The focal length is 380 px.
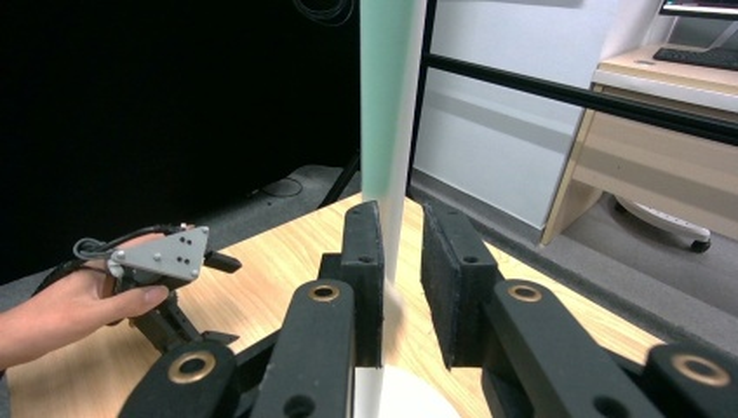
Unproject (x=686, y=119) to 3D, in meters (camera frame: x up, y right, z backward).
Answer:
(0.204, 0.727, -0.857)

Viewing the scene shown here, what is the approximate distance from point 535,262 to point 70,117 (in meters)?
1.690

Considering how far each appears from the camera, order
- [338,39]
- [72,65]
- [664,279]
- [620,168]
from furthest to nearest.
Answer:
[338,39], [664,279], [620,168], [72,65]

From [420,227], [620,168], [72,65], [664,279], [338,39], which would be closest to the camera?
[420,227]

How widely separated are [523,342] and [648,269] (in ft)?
5.825

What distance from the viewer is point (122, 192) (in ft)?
4.514

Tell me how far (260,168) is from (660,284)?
1.681m

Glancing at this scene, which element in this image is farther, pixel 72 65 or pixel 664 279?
pixel 664 279

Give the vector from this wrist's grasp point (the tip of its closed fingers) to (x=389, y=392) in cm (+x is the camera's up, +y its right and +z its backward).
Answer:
(-18.0, 1.2, -27.0)

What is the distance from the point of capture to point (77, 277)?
0.345 m

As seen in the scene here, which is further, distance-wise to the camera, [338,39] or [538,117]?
[338,39]

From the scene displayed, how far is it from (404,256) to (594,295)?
1.092 meters

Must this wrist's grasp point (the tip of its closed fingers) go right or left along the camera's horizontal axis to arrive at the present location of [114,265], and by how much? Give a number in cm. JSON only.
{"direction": "left", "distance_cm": 24.0}

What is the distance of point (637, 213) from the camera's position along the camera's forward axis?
163.6 cm

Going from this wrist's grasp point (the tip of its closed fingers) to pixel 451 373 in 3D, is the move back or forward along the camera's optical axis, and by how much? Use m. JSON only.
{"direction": "forward", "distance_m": 0.302}

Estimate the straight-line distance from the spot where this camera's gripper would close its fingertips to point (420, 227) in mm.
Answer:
540

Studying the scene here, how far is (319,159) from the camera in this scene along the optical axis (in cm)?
196.0

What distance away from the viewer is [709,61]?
1.144 m

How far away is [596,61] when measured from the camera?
118.0cm

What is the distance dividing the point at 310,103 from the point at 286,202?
0.483m

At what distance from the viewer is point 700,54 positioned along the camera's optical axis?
3.975 ft

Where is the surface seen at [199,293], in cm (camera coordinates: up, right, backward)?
(-11.3, -22.5, -50.3)

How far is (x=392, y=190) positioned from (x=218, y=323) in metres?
0.392

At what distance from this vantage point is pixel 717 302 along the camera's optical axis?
1.323m

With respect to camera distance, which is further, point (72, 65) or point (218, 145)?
point (218, 145)

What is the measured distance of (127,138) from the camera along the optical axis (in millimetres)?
1307

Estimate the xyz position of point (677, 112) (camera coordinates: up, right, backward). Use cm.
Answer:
(22.4, 72.2, -87.5)
